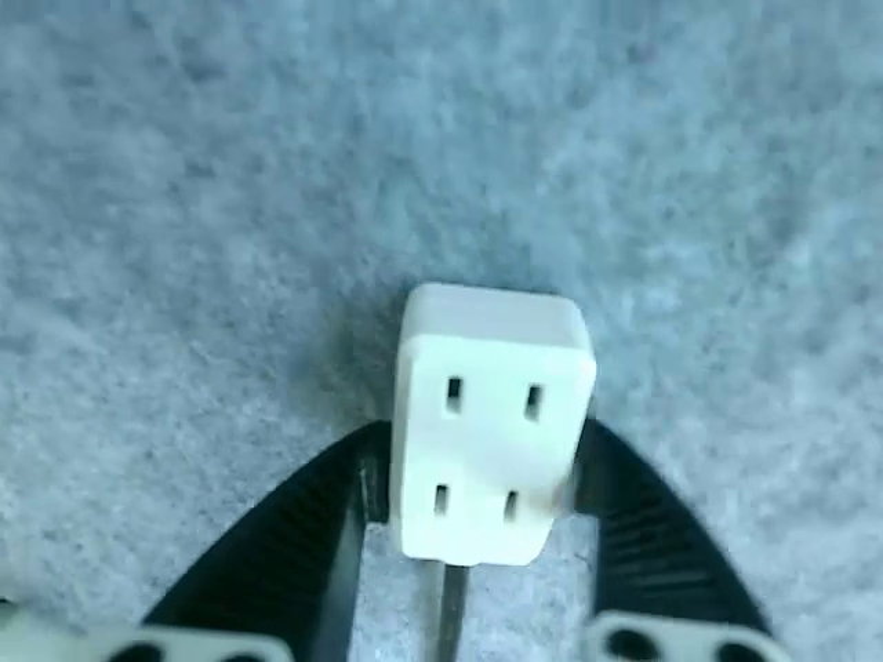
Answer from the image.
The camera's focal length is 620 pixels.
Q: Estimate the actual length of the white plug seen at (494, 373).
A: Approx. 4.9 cm.
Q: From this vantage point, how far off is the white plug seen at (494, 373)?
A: Approx. 8.9 cm.
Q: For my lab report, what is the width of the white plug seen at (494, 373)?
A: Approx. 2.9 cm.
